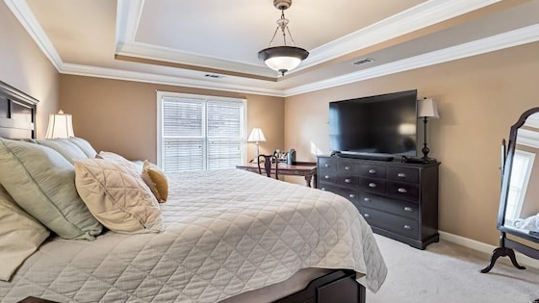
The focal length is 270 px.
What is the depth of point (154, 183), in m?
2.02
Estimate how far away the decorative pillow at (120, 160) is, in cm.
170.2
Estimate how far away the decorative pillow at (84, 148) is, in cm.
235.6
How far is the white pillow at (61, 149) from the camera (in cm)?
168.5
